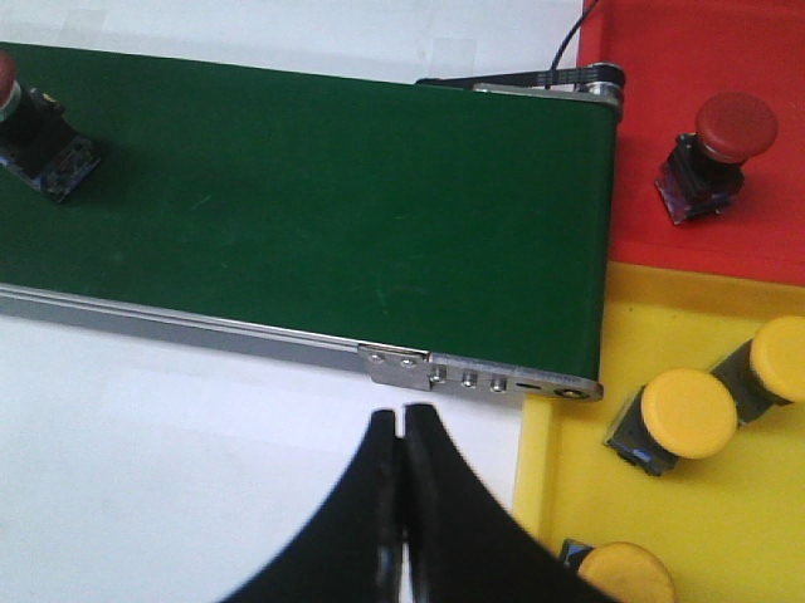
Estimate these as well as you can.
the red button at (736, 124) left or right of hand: right
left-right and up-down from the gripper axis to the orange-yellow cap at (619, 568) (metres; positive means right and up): [0.082, -0.116]
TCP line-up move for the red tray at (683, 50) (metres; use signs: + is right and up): [0.185, 0.072]
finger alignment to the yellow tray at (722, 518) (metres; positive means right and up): [0.158, -0.148]
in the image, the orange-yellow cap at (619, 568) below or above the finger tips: below
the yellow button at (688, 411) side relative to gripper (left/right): right
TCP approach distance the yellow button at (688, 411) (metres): 0.130
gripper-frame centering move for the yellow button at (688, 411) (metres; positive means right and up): [0.118, -0.070]
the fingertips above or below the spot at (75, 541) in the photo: above
